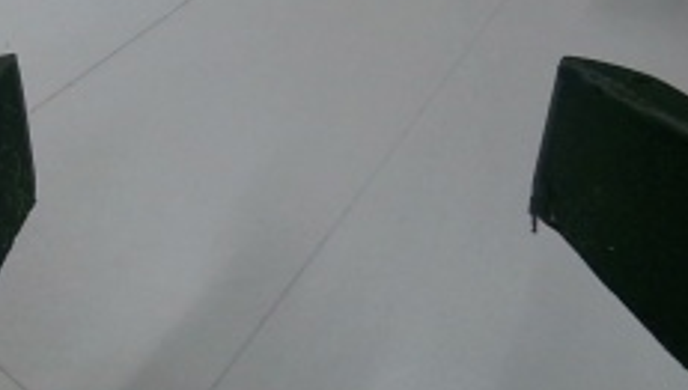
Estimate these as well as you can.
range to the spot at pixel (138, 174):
6.7 inches
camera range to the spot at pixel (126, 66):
7.7 inches
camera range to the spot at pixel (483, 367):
6.5 inches
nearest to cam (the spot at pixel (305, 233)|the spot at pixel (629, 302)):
the spot at pixel (629, 302)
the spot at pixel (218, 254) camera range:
6.4 inches
